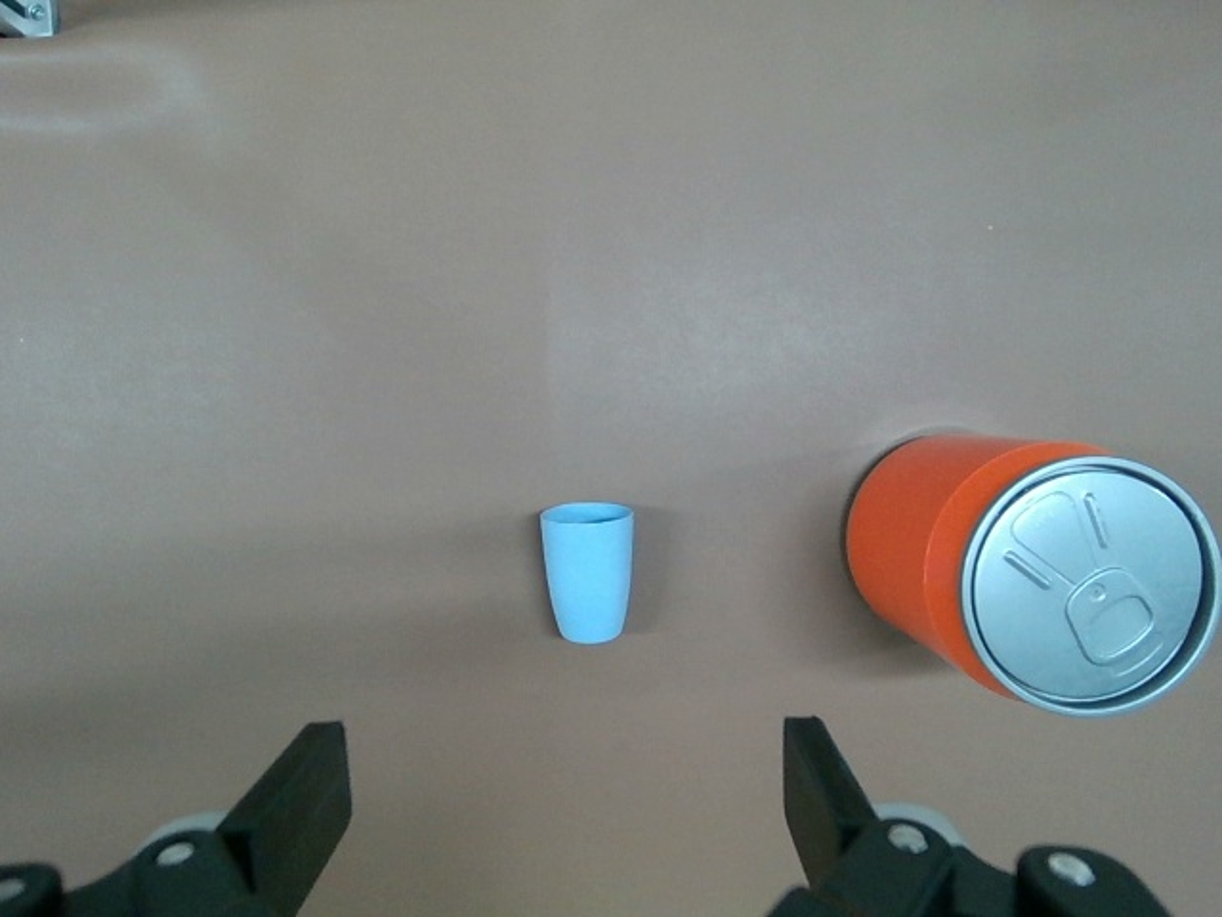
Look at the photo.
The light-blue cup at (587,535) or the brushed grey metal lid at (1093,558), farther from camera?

The light-blue cup

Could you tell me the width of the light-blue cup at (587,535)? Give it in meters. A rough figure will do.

0.07 m

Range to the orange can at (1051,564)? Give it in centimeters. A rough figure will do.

46 cm

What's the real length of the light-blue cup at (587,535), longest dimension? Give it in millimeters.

120 mm

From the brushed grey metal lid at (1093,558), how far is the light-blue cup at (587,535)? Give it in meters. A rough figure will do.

0.35 m

